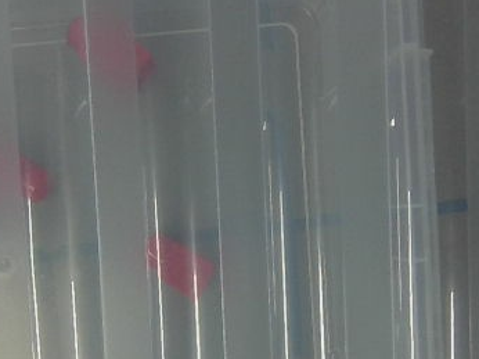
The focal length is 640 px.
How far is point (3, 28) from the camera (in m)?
0.308
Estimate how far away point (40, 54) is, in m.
0.308
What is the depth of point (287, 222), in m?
0.314
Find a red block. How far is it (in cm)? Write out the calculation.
Position in the image: (183, 269)
Edges: (147, 248), (206, 283)
Size in pixels = √((206 − 147)² + (283 − 248)²) = 69 px
True size ≈ 3.4 cm
Depth = focal length × true size ÷ size in pixels = 640 × 3.4 ÷ 69 = 31.5 cm
